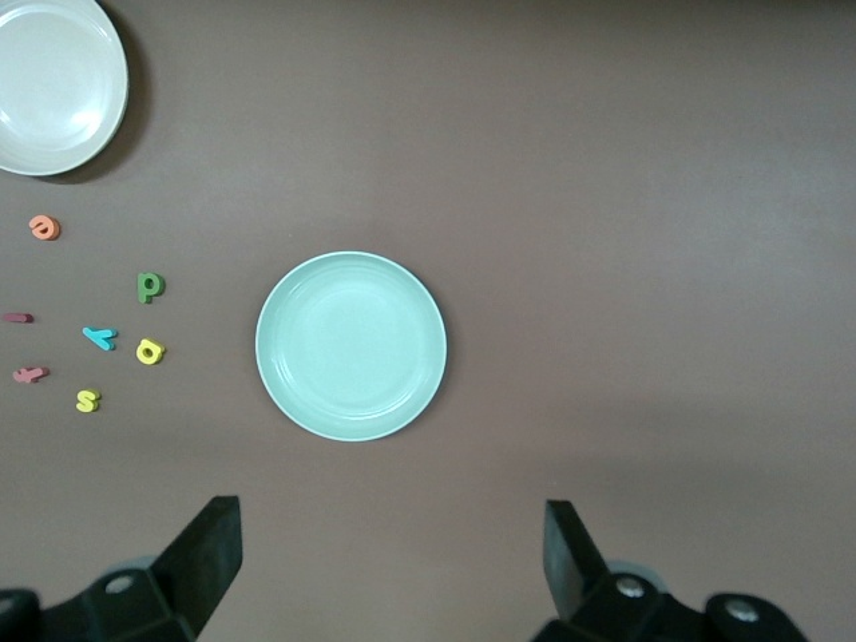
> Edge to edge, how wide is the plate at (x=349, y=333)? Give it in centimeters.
Best guess: 19.8 cm.
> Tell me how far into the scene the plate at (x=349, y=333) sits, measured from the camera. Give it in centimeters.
55.5 cm, roughly.
